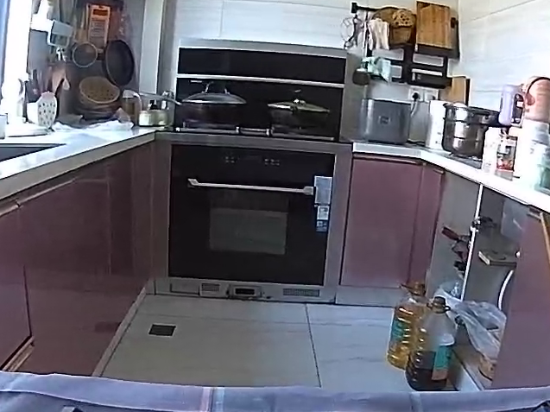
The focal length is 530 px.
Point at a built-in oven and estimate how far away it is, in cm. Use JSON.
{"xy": [250, 205], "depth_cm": 247.6}
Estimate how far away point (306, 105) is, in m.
2.527
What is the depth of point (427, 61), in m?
2.855
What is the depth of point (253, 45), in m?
2.664
